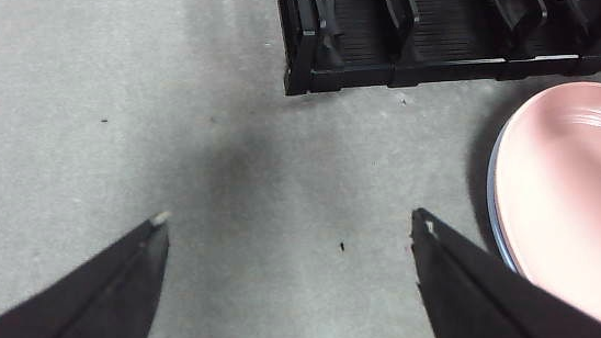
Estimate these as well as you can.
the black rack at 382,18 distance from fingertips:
30.5 centimeters
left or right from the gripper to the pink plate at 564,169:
right
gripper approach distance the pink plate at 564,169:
22.2 centimeters
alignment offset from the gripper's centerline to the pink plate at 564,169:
right 19.8 centimeters and down 10.0 centimeters
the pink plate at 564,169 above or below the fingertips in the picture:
above
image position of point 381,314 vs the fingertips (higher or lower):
lower
